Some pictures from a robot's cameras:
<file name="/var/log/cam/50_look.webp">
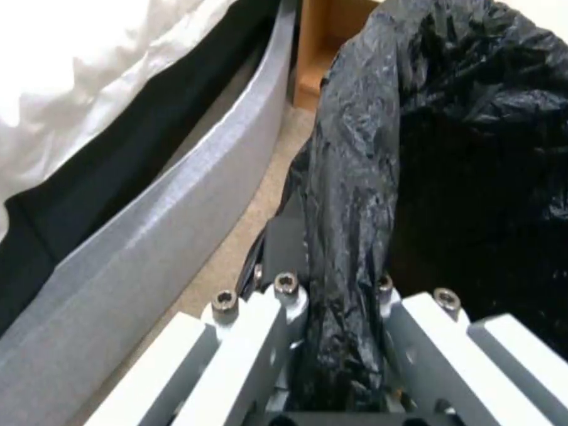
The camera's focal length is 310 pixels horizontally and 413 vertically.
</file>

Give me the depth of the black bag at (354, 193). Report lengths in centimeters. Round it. 10 cm
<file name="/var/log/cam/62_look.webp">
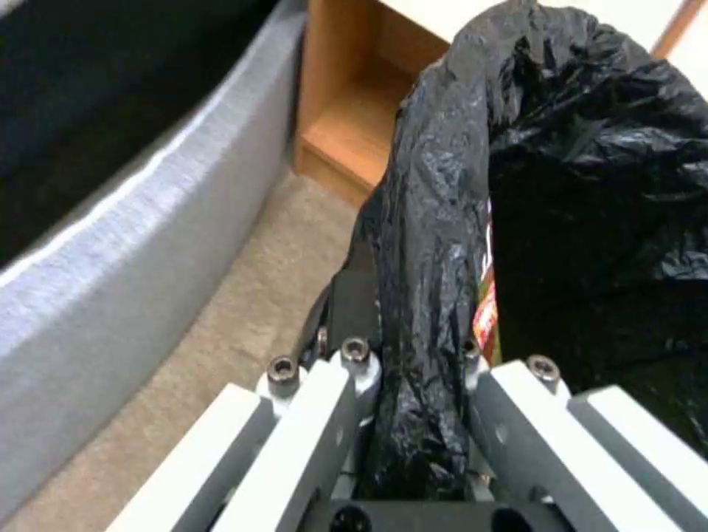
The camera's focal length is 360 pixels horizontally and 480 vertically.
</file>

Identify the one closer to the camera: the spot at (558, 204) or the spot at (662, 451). the spot at (662, 451)
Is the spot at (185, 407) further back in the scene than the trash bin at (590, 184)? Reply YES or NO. YES
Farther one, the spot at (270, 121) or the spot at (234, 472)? the spot at (270, 121)
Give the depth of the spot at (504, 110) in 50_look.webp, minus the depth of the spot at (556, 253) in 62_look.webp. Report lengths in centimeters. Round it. -4 cm
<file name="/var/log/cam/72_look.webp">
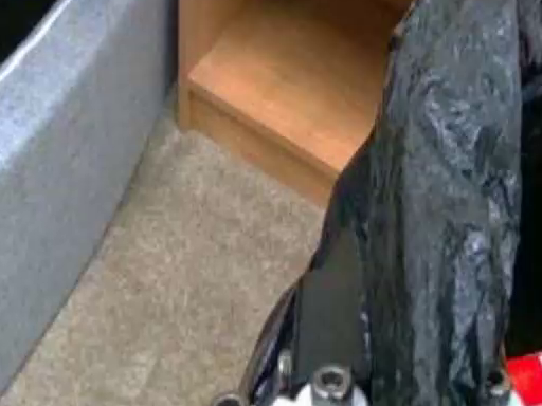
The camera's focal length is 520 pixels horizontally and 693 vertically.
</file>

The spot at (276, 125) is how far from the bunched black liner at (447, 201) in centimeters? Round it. 55 cm
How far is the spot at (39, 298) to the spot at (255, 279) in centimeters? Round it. 22 cm
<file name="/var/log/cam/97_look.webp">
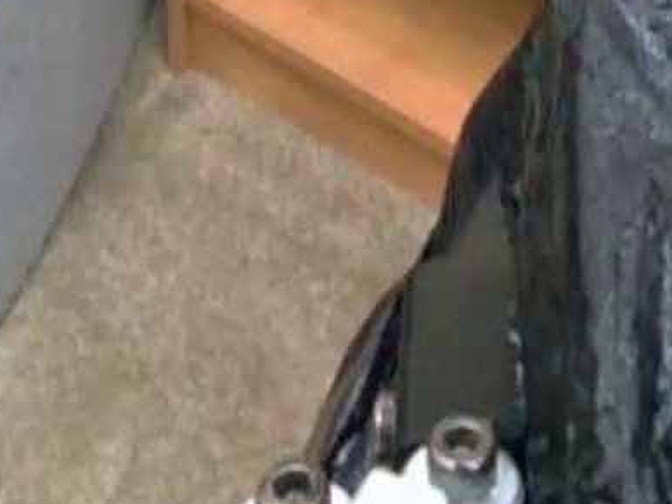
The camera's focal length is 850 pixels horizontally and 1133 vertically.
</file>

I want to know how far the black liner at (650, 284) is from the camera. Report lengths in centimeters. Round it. 9 cm
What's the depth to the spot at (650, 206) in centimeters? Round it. 9 cm
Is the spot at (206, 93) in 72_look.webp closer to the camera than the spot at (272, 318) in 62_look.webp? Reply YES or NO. NO
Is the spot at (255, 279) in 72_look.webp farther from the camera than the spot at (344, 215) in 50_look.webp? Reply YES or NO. YES
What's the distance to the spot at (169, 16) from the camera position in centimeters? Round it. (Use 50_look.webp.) 36 cm
